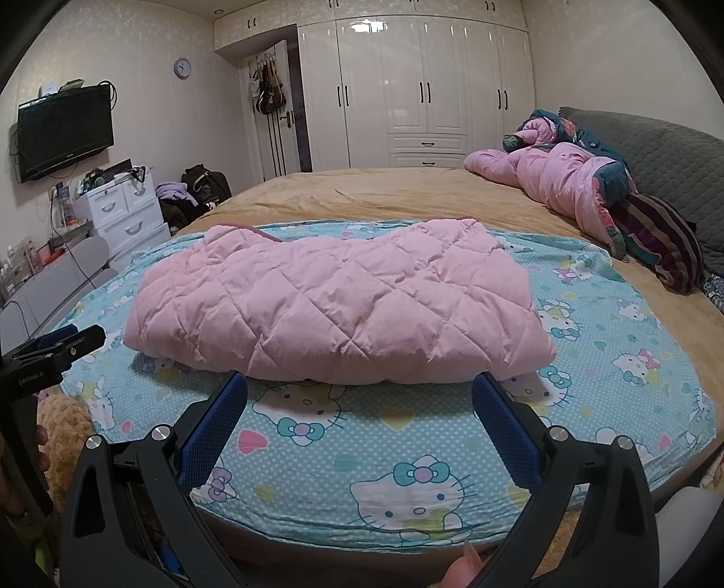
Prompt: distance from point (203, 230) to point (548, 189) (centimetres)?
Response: Around 132.0 cm, point to point.

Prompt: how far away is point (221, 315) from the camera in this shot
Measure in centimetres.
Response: Looks like 28.3 cm.

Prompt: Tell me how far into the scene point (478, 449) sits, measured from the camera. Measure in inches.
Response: It's roughly 8.7 in from the lens.

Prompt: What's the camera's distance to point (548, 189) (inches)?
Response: I'd estimate 33.1 in.

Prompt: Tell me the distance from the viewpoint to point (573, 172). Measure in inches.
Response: Roughly 27.1 in from the viewpoint.

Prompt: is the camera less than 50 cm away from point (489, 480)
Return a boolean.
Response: True

